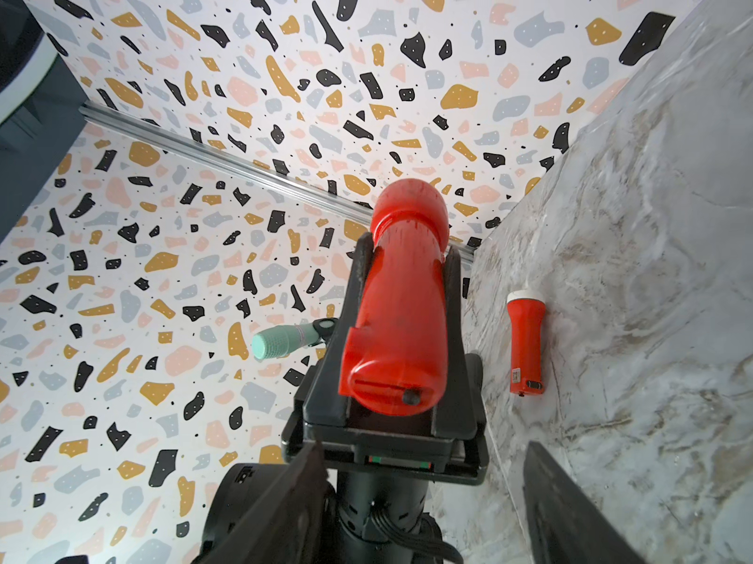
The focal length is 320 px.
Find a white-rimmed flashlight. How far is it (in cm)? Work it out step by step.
Position in the image: (527, 341)
Endpoints: (525, 290), (529, 394)
Apparent size = √((529 - 525)² + (394 - 290)²) = 104 px
Physical size ≈ 11.7 cm
Depth = focal length · physical size / apparent size = 320 · 11.7 / 104 = 36.0 cm
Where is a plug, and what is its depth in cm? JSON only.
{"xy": [378, 386], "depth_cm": 10.6}
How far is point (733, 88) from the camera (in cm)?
25.2
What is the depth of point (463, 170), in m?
0.630
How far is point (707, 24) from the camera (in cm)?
29.8
